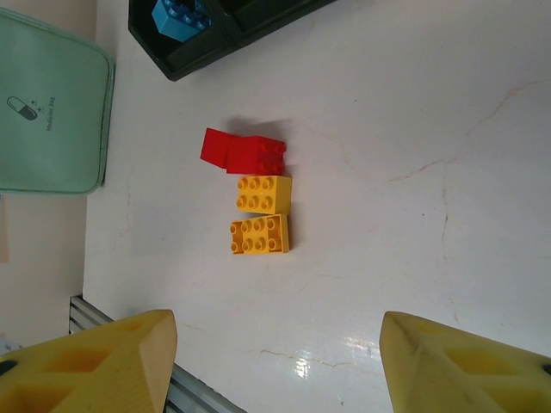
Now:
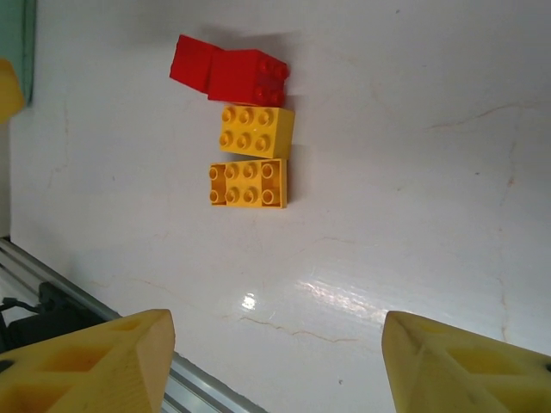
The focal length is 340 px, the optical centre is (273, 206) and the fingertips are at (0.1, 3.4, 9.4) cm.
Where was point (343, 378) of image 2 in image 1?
[343, 399]
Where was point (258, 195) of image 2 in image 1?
[265, 244]
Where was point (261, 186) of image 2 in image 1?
[267, 236]
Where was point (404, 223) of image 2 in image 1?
[376, 258]
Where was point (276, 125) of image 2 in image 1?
[276, 188]
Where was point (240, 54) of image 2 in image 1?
[247, 139]
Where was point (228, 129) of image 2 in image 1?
[242, 194]
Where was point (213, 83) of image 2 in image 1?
[229, 161]
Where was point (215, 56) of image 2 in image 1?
[230, 141]
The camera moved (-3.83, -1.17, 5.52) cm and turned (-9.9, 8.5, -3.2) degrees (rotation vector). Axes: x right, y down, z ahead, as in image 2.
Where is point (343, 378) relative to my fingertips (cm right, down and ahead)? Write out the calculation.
Same point in image 1: (343, 399)
Lens distortion: small
With the camera's turn undone = (343, 399) rotated by (9.9, -8.5, 3.2) degrees = (280, 327)
Parallax in x = 280 - 343 = -63 px
Pixels from centre = 280 - 273 = 7 px
Depth = (focal length * move right - pixels from centre * move ahead) / parallax = (340 * (-3.83) - 7 * 5.52) / (-63) = (-1302.2 - 38.64) / (-63) = -1340.84 / (-63) = 21.3 cm
Right of the camera = (x - centre x) * depth / focal length = (343 - 273) * 21.3 / 340 = 4.4 cm
Down from the camera = (y - centre y) * depth / focal length = (378 - 206) * 21.3 / 340 = 10.8 cm
Offset = (right, down, depth) - fingertips = (4.4, 10.8, 21.3) - (0.1, 3.4, 9.4) = (4.3, 7.4, 11.9) cm
If I closed now, would that point be between the fingertips? no
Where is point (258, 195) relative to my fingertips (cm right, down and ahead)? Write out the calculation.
Same point in image 1: (265, 244)
Lens distortion: small
With the camera's turn undone = (265, 244) rotated by (9.9, -8.5, 3.2) degrees = (214, 183)
Parallax in x = 214 - 258 = -44 px
Pixels from centre = 214 - 273 = -59 px
Depth = (focal length * move right - pixels from centre * move ahead) / parallax = (340 * (-3.83) - (-59) * 5.52) / (-44) = (-1302.2 - (-325.68)) / (-44) = -976.52 / (-44) = 22.2 cm
Right of the camera = (x - centre x) * depth / focal length = (258 - 273) * 22.2 / 340 = -1.0 cm
Down from the camera = (y - centre y) * depth / focal length = (195 - 206) * 22.2 / 340 = -0.7 cm
Offset = (right, down, depth) - fingertips = (-1.0, -0.7, 22.2) - (0.1, 3.4, 9.4) = (-1.1, -4.1, 12.8) cm
If I closed now, would that point be between the fingertips? no
